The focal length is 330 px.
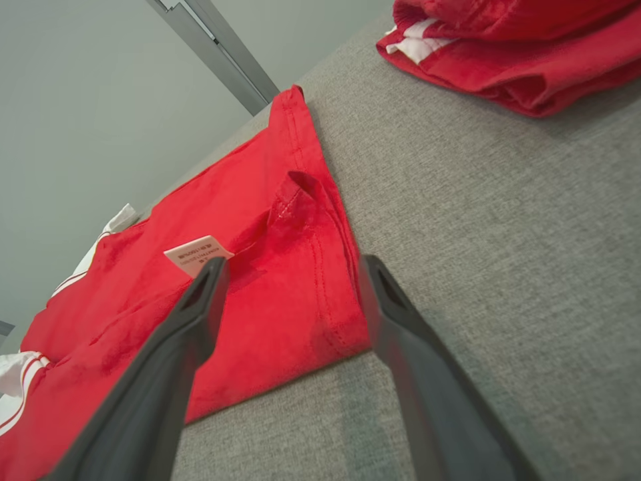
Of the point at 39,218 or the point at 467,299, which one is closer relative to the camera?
the point at 467,299

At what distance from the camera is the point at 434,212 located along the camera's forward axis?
14.6cm

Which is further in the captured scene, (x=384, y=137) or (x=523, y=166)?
(x=384, y=137)

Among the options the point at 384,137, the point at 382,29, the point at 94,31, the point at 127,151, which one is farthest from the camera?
the point at 127,151

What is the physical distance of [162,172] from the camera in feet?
2.059

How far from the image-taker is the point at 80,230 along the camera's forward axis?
66.2 cm

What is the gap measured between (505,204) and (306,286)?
0.086 metres

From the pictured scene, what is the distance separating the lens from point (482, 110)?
0.160 meters

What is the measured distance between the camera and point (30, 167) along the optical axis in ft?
1.795

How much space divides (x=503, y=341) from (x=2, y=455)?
334 millimetres

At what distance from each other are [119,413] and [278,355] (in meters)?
0.090

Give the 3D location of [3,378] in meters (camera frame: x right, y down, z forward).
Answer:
(-0.268, 0.118, 0.242)

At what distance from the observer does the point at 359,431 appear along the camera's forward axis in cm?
11.7

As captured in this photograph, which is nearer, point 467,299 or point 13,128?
point 467,299

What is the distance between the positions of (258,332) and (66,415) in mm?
154

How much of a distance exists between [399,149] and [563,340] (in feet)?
0.357

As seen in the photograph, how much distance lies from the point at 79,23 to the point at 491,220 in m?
0.610

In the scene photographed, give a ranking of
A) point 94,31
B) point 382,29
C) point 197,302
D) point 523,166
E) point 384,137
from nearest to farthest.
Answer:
point 197,302 → point 523,166 → point 384,137 → point 382,29 → point 94,31

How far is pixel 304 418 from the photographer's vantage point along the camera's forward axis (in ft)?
0.420

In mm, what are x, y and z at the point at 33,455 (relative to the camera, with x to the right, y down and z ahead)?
(-187, 142, 188)

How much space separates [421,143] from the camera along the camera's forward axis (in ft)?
0.556

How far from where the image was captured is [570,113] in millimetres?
138

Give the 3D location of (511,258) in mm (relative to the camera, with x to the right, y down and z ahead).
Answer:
(66, 6, 122)
